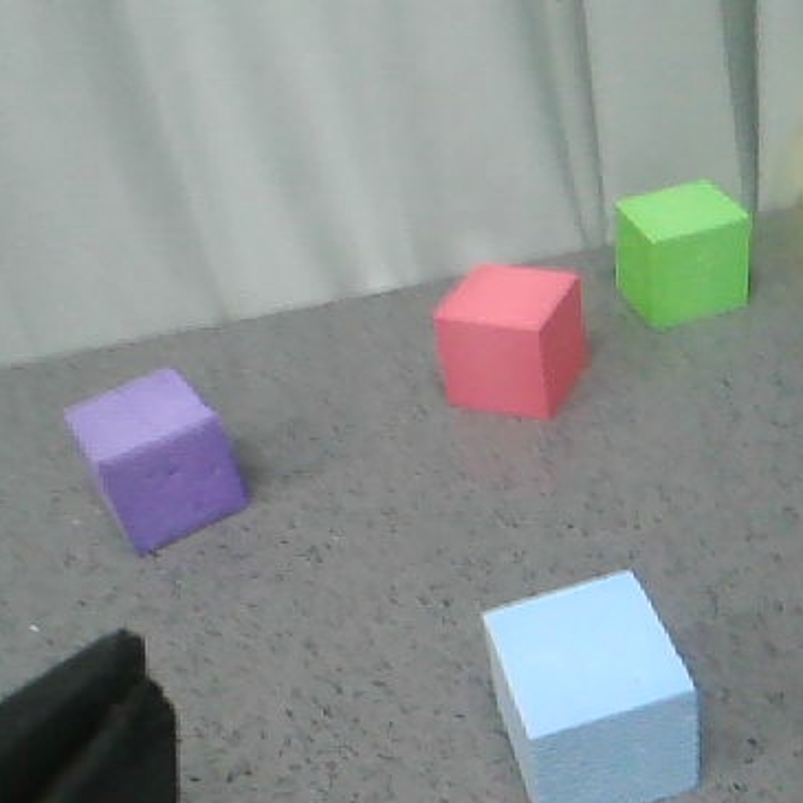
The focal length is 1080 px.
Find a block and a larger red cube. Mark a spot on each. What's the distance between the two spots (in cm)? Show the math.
Block: at (597, 698), depth ≈ 36.1 cm
Larger red cube: at (513, 350), depth ≈ 55.6 cm
Gap across the image ≈ 14.3 cm
Depth gap = 55.6 − 36.1 = 19.5 cm
Distance = √(gap across the image² + depth gap²) = √(14.3² + 19.5²) = 24.2 cm
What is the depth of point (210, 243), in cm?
67.4
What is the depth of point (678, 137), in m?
0.692
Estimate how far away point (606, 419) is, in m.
0.576
